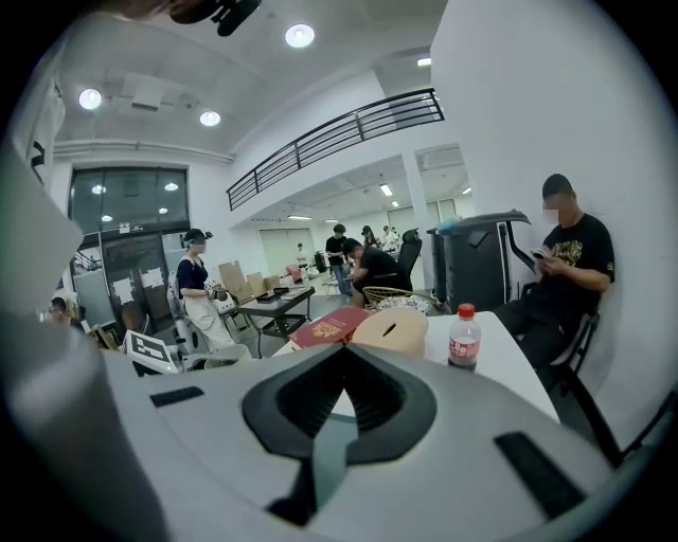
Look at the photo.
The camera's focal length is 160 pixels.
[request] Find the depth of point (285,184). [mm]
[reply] Its depth is about 3384 mm.
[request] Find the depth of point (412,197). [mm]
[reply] Its depth is about 2388 mm.
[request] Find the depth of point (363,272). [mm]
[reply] Its depth is about 1693 mm.
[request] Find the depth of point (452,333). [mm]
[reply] Its depth is about 252 mm.
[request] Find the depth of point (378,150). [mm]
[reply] Its depth is about 2424 mm.
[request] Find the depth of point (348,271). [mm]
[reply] Its depth is about 3229 mm.
